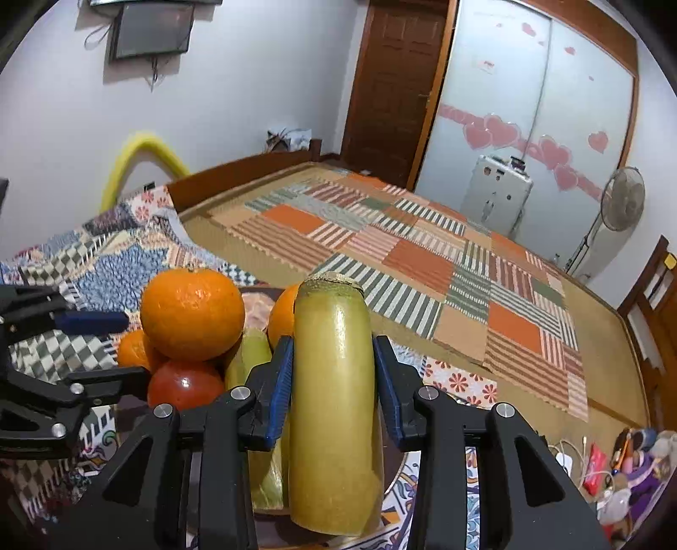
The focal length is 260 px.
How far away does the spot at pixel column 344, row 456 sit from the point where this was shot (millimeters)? 74 millimeters
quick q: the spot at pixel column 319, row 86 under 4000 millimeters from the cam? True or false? true
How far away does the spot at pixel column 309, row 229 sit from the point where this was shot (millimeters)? 720 millimeters
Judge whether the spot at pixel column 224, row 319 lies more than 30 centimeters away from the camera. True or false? false
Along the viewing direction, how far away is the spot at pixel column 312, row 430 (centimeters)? 8.1 centimeters
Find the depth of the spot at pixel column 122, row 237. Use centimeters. 28.3 centimeters
